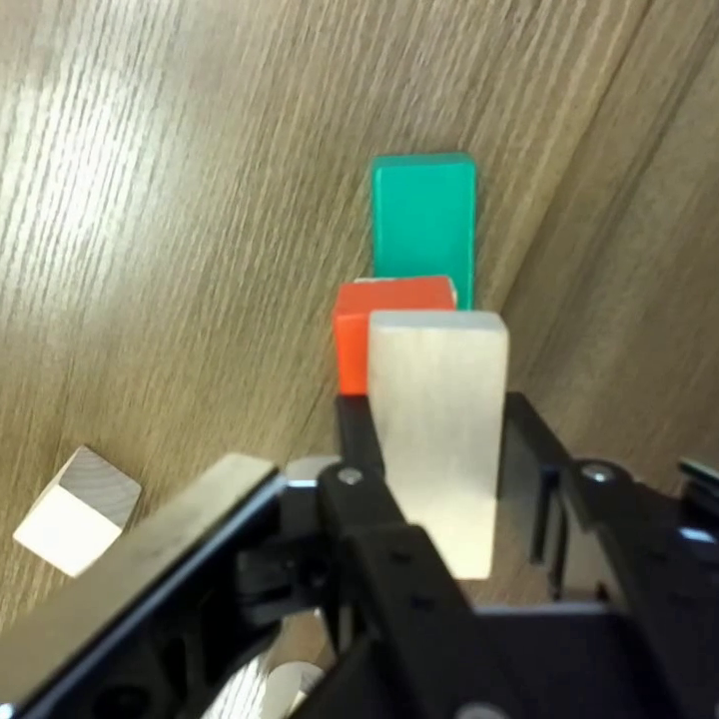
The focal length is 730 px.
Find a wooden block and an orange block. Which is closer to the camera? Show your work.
Wooden block: pixel (77, 517), depth: about 25.9 cm
Orange block: pixel (418, 293), depth: about 19.1 cm
Depths: 19.1 < 25.9
Closer to the camera: orange block
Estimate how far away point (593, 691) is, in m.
0.081
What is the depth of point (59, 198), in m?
0.246
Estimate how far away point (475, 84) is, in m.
0.224
